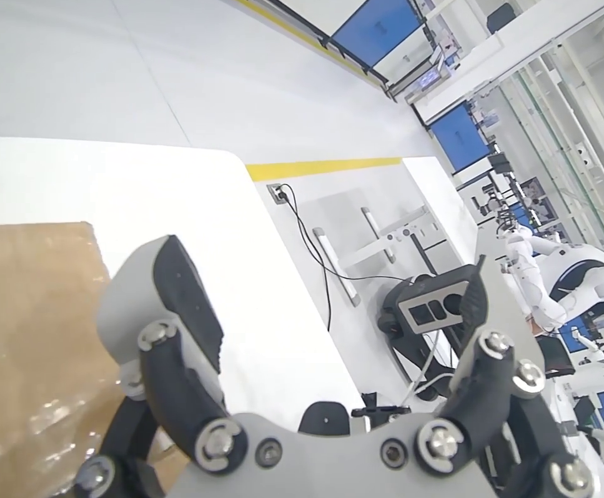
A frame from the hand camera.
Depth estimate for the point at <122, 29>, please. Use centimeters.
Around 130.9 cm.

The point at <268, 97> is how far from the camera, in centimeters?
Around 201.6 cm.

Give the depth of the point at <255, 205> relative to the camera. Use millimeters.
Around 515 mm.

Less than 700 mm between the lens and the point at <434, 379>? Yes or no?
No.

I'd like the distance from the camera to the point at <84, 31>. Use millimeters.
Around 1160 mm.

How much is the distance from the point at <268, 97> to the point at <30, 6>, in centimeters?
Around 124.6 cm.

